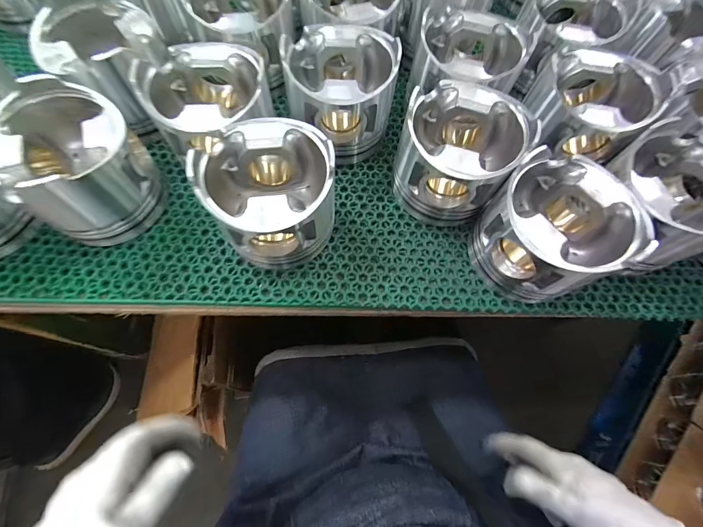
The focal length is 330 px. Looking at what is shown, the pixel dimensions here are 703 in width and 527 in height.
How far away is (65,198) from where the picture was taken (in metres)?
0.279

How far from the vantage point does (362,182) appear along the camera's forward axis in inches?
14.74

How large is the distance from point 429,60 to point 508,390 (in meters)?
1.050

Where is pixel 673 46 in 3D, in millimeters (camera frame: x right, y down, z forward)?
(342, -230, 355)

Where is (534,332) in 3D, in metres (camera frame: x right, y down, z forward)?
(0.598, 0.226, 1.069)

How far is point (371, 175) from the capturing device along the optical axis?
0.379 m

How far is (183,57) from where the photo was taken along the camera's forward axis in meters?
0.314

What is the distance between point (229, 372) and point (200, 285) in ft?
0.732

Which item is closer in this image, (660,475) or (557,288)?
(557,288)

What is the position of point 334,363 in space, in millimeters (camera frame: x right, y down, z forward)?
(-24, 144, 469)

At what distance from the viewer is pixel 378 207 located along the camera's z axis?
1.194ft

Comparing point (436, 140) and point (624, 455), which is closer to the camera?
point (436, 140)

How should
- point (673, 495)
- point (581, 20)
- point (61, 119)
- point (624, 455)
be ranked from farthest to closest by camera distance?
point (624, 455)
point (673, 495)
point (581, 20)
point (61, 119)

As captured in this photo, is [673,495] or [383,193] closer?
[383,193]

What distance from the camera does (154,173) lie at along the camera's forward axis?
33.3 centimetres

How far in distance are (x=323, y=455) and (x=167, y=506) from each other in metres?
0.205

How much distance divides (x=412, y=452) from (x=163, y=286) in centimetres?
34.3

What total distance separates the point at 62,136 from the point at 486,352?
1.198 meters

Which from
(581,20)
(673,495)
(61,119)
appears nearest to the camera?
(61,119)

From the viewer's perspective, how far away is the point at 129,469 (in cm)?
23.2

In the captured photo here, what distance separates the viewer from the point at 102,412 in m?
0.859

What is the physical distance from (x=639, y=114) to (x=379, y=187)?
0.859 ft

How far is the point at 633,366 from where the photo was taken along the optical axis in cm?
88.3
